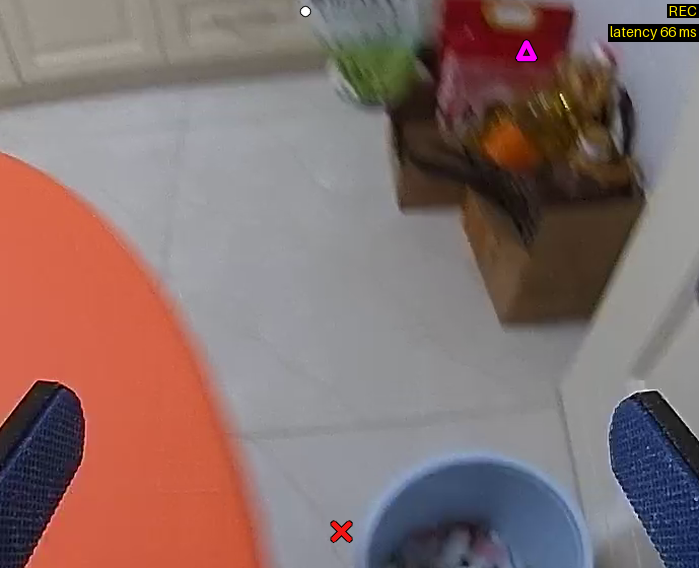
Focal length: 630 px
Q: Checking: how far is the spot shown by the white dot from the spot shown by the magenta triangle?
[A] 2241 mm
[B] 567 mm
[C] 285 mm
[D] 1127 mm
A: B
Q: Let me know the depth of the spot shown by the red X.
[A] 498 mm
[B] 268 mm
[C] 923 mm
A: C
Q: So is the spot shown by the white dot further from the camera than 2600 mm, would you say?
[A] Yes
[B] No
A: B
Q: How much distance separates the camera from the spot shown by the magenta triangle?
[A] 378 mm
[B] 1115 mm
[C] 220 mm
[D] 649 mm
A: B
